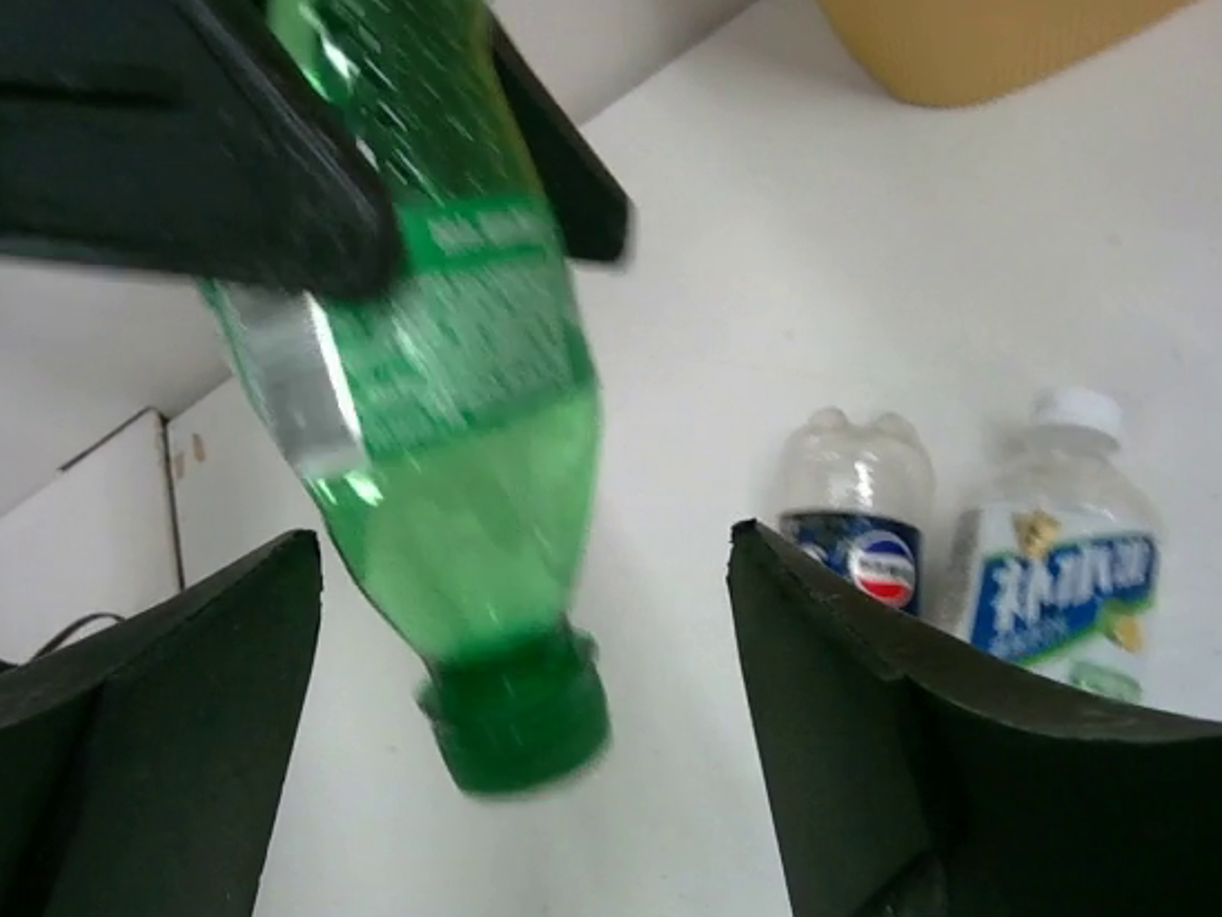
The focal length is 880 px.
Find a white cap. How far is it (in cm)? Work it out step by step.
Location: (1078, 408)
Opposite edges: (1037, 402), (1124, 421)
Size in pixels = √((1124 − 1037)² + (421 − 402)²) = 89 px
Physical size ≈ 3.1 cm
Distance = focal length × physical size / size in pixels = 880 × 3.1 / 89 = 30.7 cm
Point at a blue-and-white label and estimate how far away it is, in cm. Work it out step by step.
Location: (875, 553)
Opposite edges: (795, 514), (918, 576)
Size in pixels = √((918 − 795)² + (576 − 514)²) = 138 px
Physical size ≈ 5.1 cm
Distance = focal length × physical size / size in pixels = 880 × 5.1 / 138 = 32.5 cm
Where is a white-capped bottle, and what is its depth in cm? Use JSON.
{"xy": [1049, 593], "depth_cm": 28.3}
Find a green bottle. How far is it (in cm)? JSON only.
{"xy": [435, 412], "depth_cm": 12.3}
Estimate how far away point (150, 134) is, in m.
0.110
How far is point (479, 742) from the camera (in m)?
0.134
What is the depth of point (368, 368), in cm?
11.8
